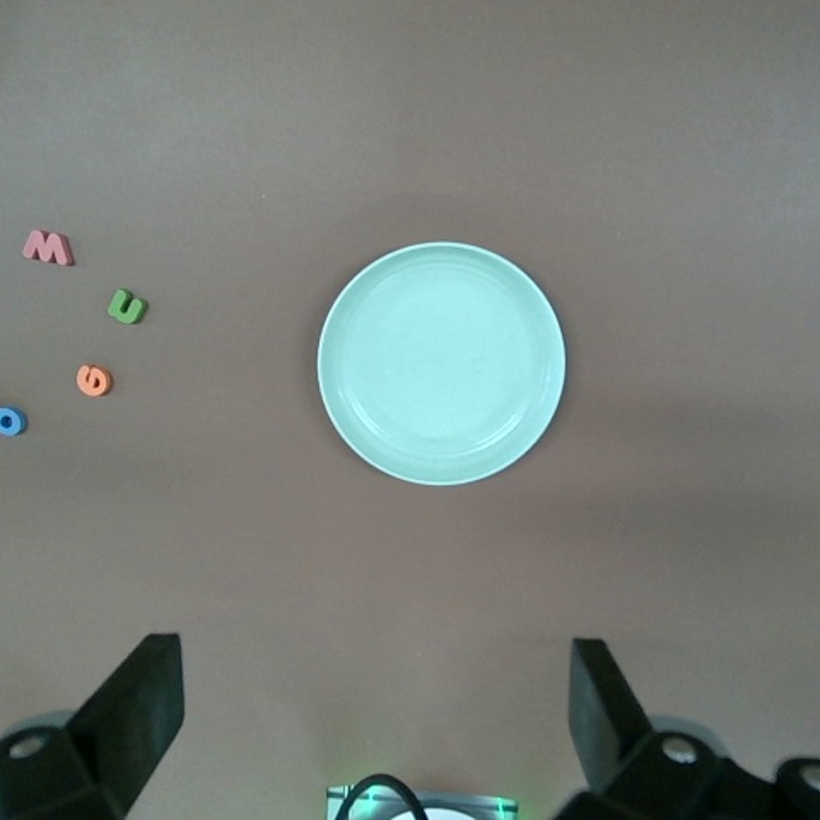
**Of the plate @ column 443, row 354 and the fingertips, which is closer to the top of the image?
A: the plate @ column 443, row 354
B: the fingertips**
A

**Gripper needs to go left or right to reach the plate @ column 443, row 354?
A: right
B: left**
A

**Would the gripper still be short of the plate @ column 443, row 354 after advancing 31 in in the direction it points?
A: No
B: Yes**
A

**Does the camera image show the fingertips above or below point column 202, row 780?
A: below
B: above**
B

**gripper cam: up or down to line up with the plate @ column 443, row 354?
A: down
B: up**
B

